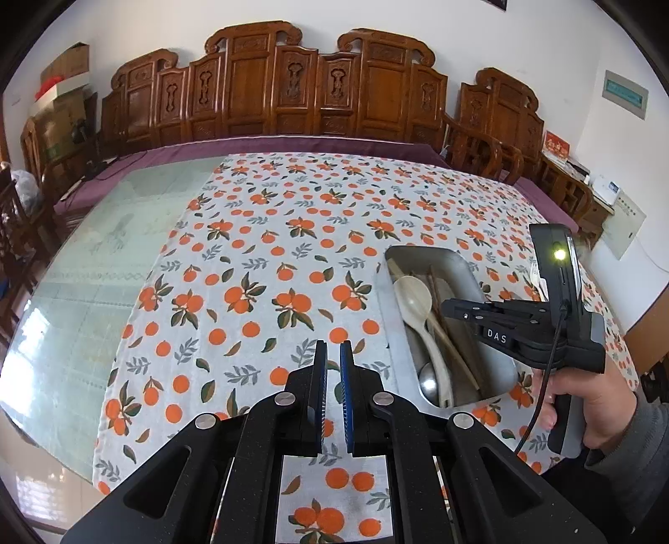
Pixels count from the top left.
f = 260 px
Q: Camera-to-point <188, 311> range?
A: 289 millimeters
Q: Quick one: point <343, 173> or point <184, 323>, which is farther out from the camera?
A: point <343, 173>
Q: Is point <366, 124> more distant from the camera than 2000 millimeters?
A: nope
Q: Camera distance of point <419, 260>?
A: 344 millimeters
